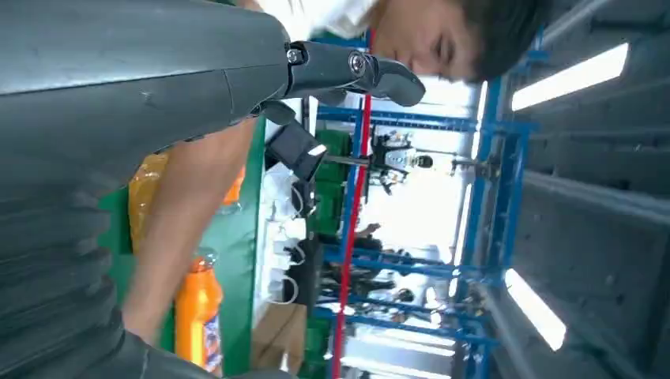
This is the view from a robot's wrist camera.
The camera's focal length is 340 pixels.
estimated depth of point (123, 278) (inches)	19
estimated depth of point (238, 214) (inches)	31
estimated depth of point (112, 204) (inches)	17
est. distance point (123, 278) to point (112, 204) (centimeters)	11
